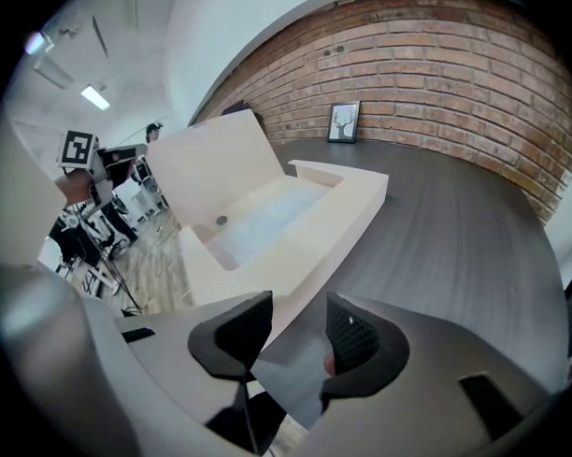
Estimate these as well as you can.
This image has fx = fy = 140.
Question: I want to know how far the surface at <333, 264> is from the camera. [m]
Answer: 0.151 metres.

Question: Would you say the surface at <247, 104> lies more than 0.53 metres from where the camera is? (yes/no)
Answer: Yes.

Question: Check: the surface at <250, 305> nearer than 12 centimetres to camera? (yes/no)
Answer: Yes.

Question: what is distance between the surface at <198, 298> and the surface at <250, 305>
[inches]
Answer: 3.1 inches.

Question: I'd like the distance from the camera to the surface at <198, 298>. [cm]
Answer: 11.9 centimetres.

